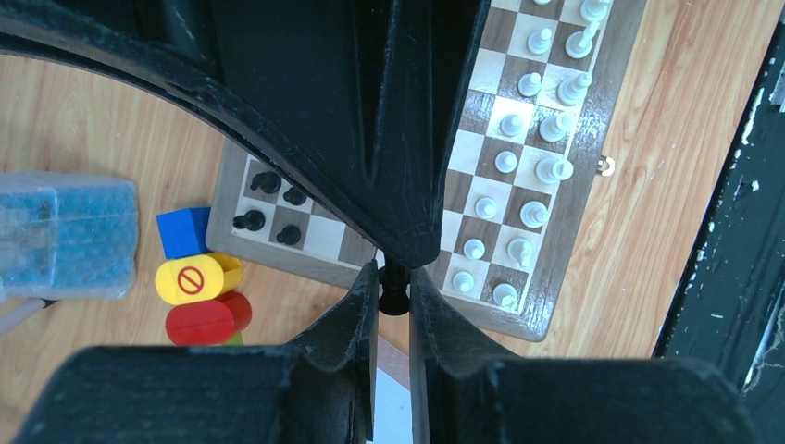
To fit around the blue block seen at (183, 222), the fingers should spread 4cm.
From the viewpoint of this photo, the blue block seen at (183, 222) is 33cm away.
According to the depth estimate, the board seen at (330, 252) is 32cm from the camera.
